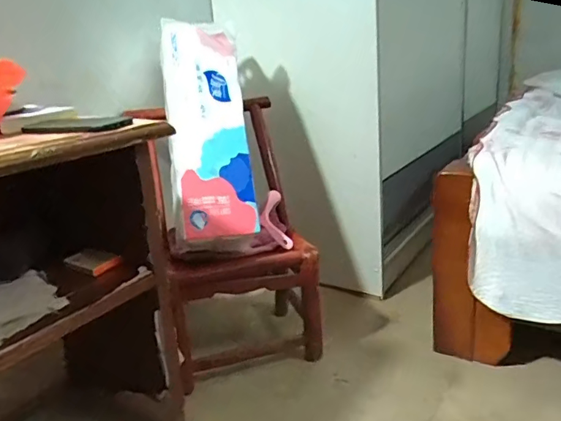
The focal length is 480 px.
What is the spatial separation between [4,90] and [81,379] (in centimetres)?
72.9

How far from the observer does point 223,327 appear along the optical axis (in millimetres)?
1405

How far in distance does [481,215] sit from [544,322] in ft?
0.876

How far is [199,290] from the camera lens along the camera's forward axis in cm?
112.4

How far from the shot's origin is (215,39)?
1.142m

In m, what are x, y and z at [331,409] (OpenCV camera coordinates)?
(0.115, 0.451, 1.101)

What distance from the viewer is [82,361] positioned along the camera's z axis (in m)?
1.184

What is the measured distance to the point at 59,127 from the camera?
31.13 inches

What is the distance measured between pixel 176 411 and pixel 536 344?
81.0 centimetres

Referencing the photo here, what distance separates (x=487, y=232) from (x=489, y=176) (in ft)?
0.395

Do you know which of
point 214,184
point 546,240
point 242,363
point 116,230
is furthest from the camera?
point 242,363

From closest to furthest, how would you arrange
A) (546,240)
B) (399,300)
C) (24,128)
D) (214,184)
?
(24,128)
(546,240)
(214,184)
(399,300)

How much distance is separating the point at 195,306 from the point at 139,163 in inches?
28.06

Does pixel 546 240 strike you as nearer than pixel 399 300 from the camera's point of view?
Yes

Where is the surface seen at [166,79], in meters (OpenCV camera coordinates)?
(-0.273, -0.313, 1.157)

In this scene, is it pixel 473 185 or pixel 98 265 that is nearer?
pixel 98 265

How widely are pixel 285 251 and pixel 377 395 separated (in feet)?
1.305

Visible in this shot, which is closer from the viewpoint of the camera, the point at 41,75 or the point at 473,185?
the point at 473,185

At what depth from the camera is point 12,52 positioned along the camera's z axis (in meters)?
1.162

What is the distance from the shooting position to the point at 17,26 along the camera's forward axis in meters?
1.130

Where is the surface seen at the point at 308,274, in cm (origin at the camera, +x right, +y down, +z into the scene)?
(6.9, 15.5, 117.0)

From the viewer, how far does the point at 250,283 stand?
3.789 feet

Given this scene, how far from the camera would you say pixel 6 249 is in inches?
35.26
